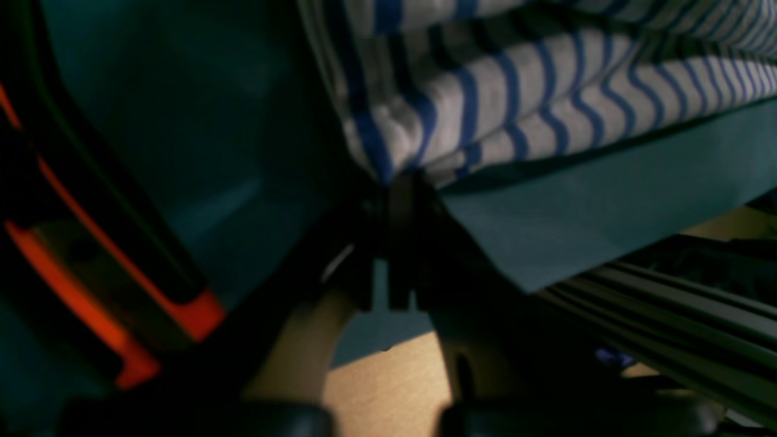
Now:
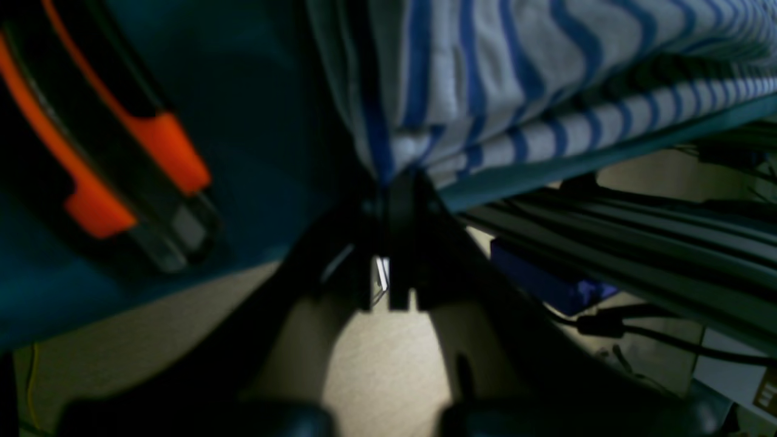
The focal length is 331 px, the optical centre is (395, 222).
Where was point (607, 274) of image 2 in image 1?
[618, 341]
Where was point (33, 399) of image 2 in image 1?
out of view
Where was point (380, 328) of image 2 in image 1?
[398, 370]
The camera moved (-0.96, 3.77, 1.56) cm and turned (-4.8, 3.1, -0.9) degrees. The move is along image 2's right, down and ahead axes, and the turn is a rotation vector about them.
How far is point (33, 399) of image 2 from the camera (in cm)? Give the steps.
Match in image 1: out of view, so can't triangulate
Depth by eye ~ 77.1 cm
